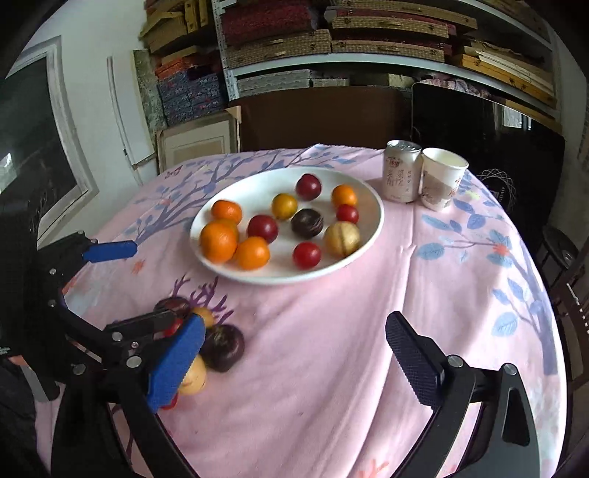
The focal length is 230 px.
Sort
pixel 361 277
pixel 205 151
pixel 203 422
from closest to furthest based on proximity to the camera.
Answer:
pixel 203 422 < pixel 361 277 < pixel 205 151

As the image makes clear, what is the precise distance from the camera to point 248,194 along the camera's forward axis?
368 mm

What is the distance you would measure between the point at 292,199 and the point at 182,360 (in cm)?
25.2

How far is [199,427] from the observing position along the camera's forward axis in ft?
0.439

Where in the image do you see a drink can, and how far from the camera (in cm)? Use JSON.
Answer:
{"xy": [401, 171], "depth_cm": 29.2}

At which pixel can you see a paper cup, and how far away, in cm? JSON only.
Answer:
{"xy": [441, 177], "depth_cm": 25.6}

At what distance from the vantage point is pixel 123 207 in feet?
1.500

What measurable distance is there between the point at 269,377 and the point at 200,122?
4.389 feet

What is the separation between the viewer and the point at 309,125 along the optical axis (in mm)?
983

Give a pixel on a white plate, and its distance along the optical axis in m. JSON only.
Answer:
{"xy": [368, 195], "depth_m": 0.297}

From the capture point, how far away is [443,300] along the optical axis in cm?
19.0

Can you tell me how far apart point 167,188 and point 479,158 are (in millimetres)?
1209

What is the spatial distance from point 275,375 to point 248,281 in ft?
0.287

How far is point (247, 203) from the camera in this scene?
14.08 inches

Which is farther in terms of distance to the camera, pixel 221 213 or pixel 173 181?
pixel 173 181

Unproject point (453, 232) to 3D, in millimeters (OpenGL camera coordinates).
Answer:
(215, 25, -255)

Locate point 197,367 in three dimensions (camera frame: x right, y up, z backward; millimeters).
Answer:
(-79, -93, -152)

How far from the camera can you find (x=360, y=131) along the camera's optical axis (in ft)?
3.036

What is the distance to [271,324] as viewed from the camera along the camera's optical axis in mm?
207

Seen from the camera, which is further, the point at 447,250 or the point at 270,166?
the point at 270,166
